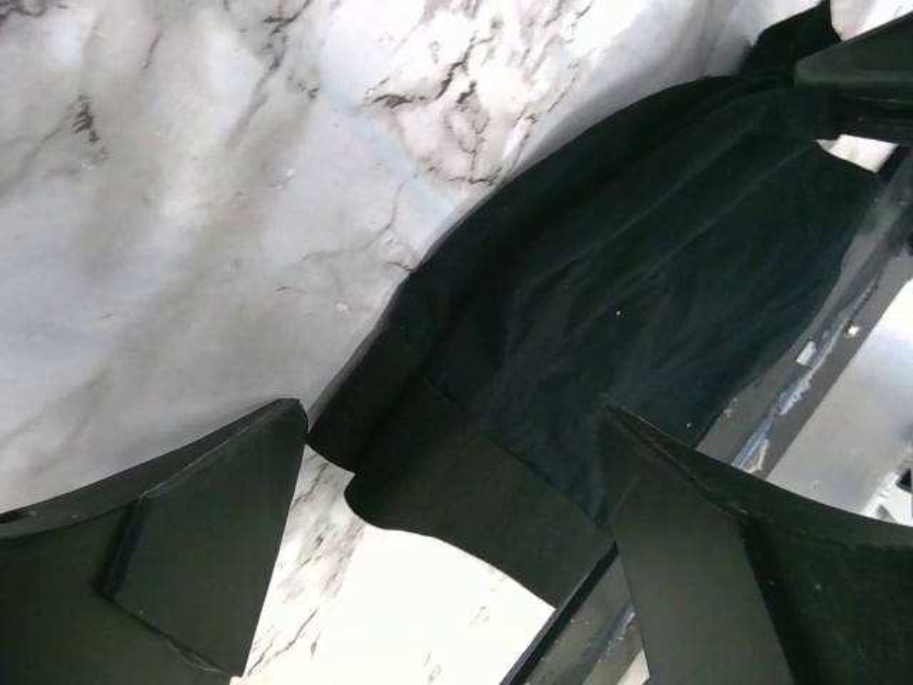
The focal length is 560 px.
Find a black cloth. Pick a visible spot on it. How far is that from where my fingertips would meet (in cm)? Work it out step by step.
Where the fingertips would meet: pixel (436, 419), depth ≈ 14.9 cm
Black cloth: pixel (661, 257), depth ≈ 19.4 cm
Ahead = object depth - fingertip depth = 19.4 - 14.9 = 4.5 cm
Right of the fingertips ≈ 7.6 cm
Down from the fingertips ≈ -5.1 cm
Straight-line distance = √(ahead² + right² + down²) = √(4.5² + 7.6² + (-5.1)²) = 10.2 cm
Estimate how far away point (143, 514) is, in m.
0.076
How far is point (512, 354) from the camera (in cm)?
17.5
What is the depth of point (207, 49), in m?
0.108
